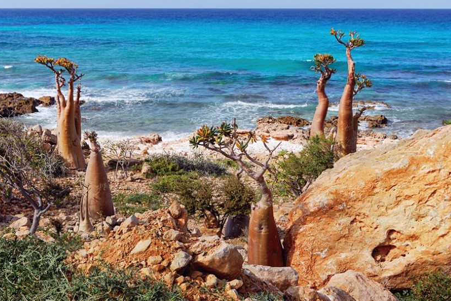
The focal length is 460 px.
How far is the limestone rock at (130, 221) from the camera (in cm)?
680.9
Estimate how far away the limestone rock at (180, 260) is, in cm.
564.8
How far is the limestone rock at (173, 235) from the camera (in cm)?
635.9
